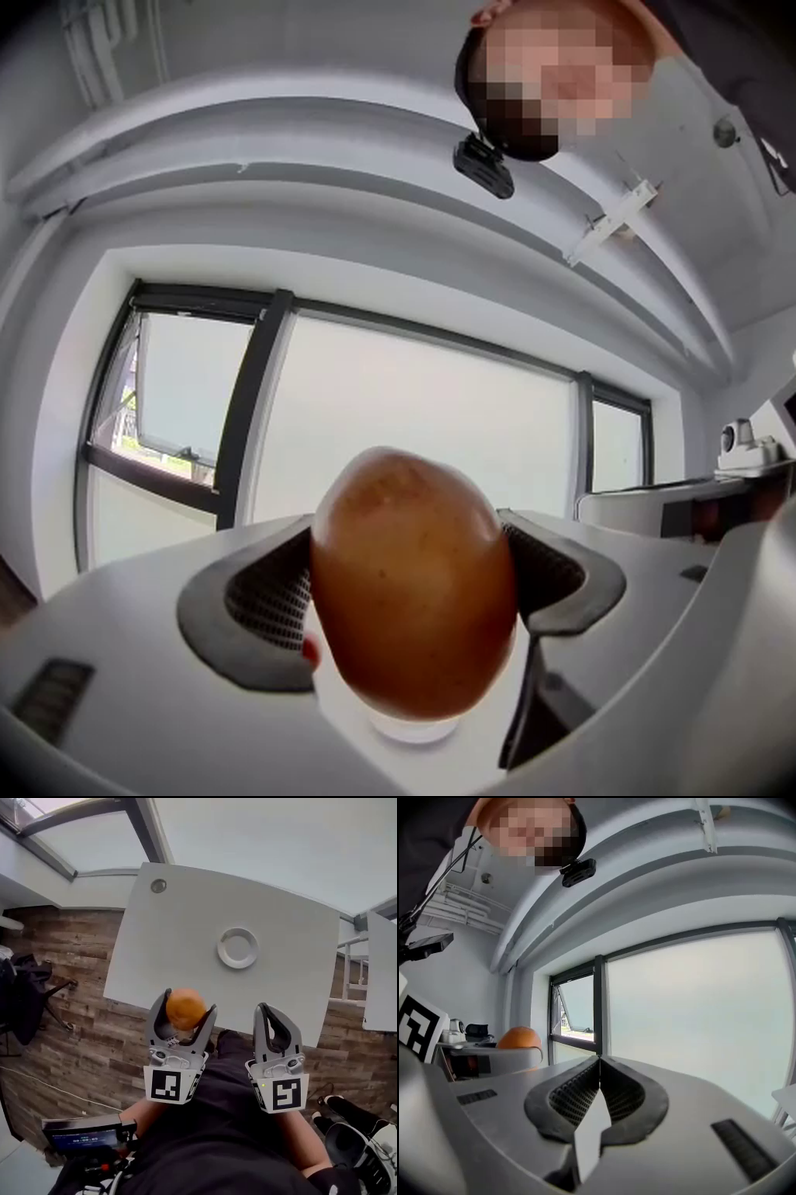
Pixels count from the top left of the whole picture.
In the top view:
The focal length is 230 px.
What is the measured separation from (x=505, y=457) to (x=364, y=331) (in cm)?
89.3

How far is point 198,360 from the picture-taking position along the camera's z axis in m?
0.914

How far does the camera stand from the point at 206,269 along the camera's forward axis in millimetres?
760

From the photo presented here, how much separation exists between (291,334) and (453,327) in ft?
2.349

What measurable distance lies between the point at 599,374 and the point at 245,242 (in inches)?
72.97

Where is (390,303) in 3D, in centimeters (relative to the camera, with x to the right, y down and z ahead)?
(-3.0, -38.3, 91.5)

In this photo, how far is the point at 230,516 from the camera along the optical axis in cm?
68.0

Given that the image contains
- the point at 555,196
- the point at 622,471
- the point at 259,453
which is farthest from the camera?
the point at 622,471

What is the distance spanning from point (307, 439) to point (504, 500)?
3.043 feet

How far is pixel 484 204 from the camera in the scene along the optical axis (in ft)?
1.959

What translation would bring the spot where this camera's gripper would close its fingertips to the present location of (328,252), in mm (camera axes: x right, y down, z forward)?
(-246, -535, 584)

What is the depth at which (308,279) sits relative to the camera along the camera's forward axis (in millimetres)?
812

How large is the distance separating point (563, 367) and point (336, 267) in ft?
4.145

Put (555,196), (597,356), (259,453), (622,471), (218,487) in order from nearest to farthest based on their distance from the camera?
1. (555,196)
2. (218,487)
3. (259,453)
4. (597,356)
5. (622,471)

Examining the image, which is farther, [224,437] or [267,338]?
[267,338]

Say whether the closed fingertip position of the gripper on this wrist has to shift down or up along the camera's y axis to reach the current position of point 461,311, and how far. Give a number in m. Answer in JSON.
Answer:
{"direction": "up", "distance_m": 0.397}

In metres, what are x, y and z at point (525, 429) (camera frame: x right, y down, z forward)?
(0.645, 0.165, 1.101)

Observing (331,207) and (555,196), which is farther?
(331,207)

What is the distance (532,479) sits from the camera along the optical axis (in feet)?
3.451

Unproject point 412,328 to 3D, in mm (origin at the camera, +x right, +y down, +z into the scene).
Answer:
(65, -310, 1021)

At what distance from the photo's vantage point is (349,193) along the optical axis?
26.30 inches

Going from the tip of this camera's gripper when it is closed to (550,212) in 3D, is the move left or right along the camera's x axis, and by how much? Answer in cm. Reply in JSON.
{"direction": "right", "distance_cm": 48.0}

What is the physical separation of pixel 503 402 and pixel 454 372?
0.970ft

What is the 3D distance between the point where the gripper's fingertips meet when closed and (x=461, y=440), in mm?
959

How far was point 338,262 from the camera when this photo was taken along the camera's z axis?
706 mm

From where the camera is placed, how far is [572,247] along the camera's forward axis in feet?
2.136

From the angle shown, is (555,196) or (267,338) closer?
(555,196)
